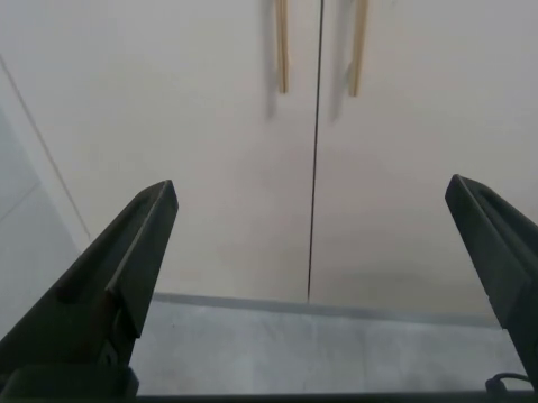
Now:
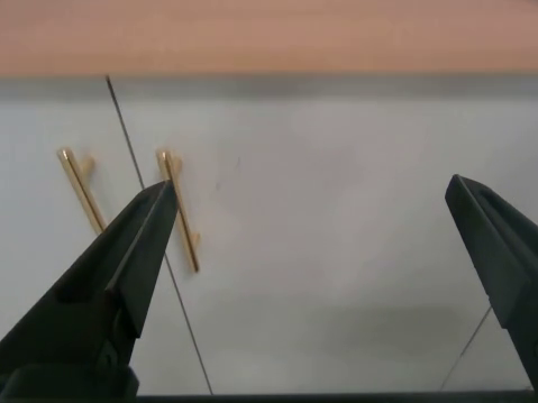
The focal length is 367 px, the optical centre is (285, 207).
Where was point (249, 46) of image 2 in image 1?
out of view
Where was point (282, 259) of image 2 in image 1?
[430, 99]
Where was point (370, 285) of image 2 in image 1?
[501, 138]
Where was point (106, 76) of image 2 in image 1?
out of view
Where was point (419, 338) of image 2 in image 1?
[529, 214]
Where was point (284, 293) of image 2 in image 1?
[419, 144]
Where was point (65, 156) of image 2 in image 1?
out of view
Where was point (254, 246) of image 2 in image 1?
[409, 80]
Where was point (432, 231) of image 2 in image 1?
out of view
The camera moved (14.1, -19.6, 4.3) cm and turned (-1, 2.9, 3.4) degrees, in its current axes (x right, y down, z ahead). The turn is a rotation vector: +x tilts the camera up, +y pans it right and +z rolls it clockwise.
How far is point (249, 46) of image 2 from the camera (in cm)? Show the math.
Match in image 1: out of view, so can't triangulate
Depth ≈ 23.2 cm
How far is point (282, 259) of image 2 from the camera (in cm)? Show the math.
Match in image 1: (430, 99)
Lens distortion: small
With the camera's turn undone = (430, 99) rotated by (1, -2.9, -3.4) degrees = (403, 86)
Disparity in y = 86 - 259 = -173 px
Pixels from centre = 86 - 207 = -121 px
Depth = (focal length * move down - pixels from centre * move ahead) / disparity = (367 * (-19.6) - (-121) * 4.3) / (-173) = (-7193.2 - (-520.3)) / (-173) = -6672.9 / (-173) = 38.6 cm
